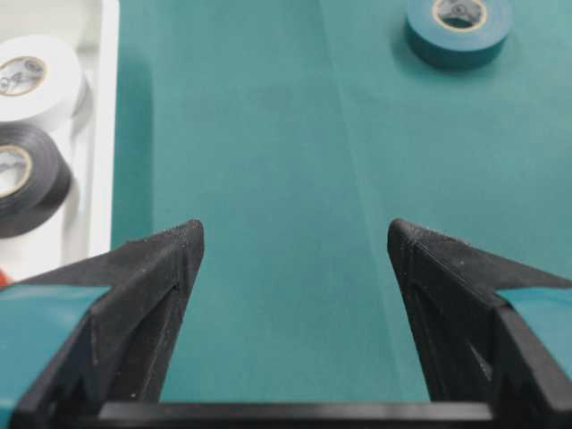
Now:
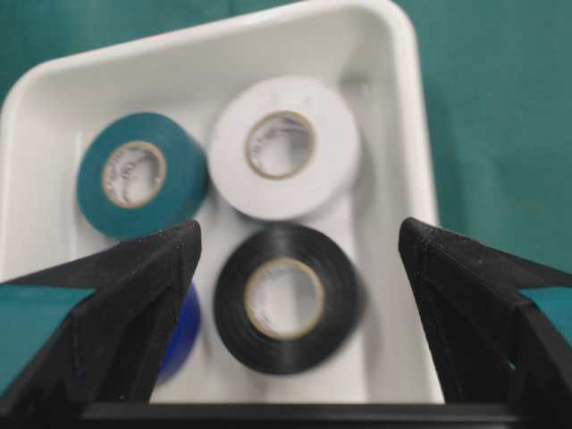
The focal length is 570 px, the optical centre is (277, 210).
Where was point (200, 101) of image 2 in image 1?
out of view
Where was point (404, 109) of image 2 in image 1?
[103, 43]
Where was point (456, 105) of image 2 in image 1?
[156, 66]
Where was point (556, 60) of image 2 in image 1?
[224, 43]
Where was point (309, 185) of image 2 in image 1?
[36, 100]
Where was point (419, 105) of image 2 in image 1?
[114, 42]
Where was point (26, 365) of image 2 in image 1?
on the gripper
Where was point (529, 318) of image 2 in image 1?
on the gripper
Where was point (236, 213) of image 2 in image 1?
out of view
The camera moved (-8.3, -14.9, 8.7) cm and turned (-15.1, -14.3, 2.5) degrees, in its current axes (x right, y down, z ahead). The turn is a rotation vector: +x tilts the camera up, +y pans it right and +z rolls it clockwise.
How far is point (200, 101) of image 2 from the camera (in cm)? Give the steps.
Match in image 1: out of view, so can't triangulate
Depth by eye ≈ 32.0 cm
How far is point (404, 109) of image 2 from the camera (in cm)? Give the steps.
Match in image 1: (103, 43)
Lens distortion: small
Corrected for the turn = (103, 43) rotated by (15.1, 14.3, -2.5) degrees = (229, -120)
Disparity in y = -120 - 109 = -229 px
Pixels from centre = -120 - 210 = -330 px
Depth = (focal length × move down - pixels from centre × move ahead) / disparity = (570 × (-14.9) - (-330) × 8.7) / (-229) = (-8493 - (-2871)) / (-229) = -5622 / (-229) = 24.6 cm
